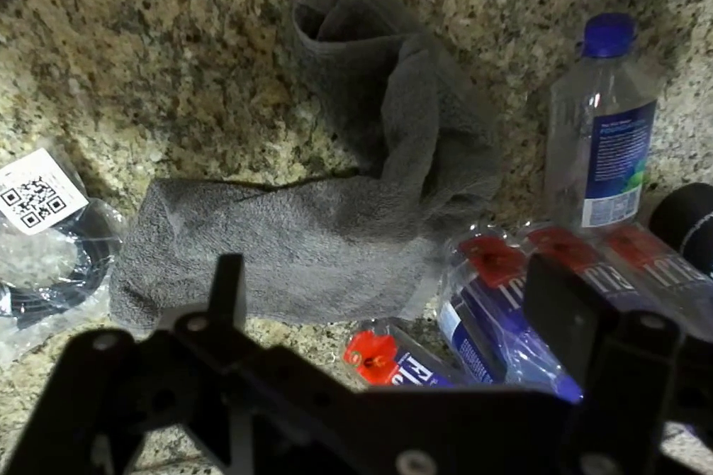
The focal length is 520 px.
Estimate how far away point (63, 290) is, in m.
0.434
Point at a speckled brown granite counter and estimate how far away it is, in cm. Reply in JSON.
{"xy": [174, 81], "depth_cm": 37.5}
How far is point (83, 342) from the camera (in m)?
0.106
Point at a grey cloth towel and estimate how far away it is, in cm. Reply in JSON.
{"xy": [289, 251], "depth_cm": 34.9}
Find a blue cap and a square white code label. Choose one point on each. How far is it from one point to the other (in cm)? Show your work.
Blue cap: at (609, 37), depth ≈ 40.2 cm
Square white code label: at (37, 189), depth ≈ 36.6 cm
Offset across the image ≈ 44.1 cm
Depth offset = 40.2 - 36.6 = 3.6 cm
Straight-line distance = sqrt(offset across the image^2 + depth offset^2) = sqrt(44.1^2 + 3.6^2) = 44.2 cm
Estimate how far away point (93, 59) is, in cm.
35.6
